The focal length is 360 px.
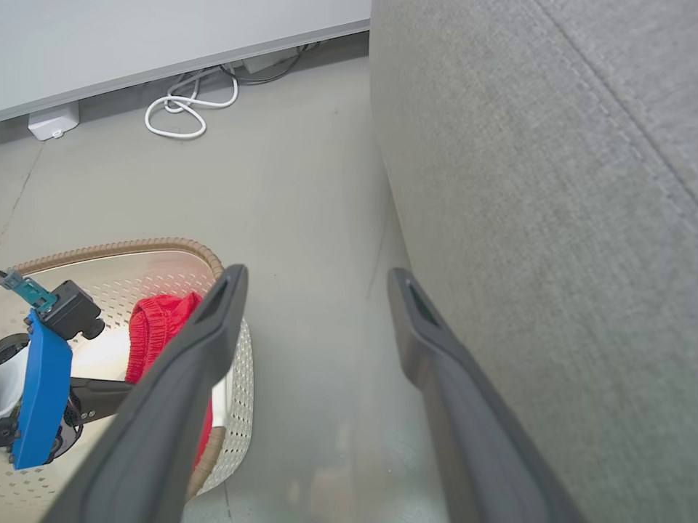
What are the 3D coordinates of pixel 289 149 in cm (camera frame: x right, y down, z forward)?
(-10.1, -18.8, 58.4)

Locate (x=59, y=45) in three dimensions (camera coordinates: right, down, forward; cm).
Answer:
(-48.3, -36.3, 53.1)

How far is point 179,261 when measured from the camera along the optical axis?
334mm

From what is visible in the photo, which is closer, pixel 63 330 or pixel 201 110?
pixel 63 330

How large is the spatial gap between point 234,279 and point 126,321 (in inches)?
16.30

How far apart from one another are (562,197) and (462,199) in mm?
60

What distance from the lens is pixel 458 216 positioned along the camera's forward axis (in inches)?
7.44

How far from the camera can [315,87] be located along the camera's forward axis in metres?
0.658

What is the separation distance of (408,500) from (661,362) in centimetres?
31.9

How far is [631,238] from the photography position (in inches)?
4.23

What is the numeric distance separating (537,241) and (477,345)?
0.067 metres

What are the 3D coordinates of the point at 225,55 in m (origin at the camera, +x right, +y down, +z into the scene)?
(-0.223, -0.373, 0.614)

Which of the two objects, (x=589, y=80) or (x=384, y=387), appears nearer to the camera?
(x=589, y=80)

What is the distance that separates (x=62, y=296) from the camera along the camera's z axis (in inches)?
9.36

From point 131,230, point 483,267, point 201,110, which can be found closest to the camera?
point 483,267

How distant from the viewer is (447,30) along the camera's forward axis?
194 mm

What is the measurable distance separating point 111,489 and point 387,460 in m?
0.361

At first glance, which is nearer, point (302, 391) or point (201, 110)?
point (302, 391)

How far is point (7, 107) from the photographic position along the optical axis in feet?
1.946

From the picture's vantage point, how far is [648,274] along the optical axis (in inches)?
4.05

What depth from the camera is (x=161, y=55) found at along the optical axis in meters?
0.587

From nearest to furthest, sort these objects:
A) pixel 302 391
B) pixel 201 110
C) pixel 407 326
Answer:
pixel 407 326
pixel 302 391
pixel 201 110

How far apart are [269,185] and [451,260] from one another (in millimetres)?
407
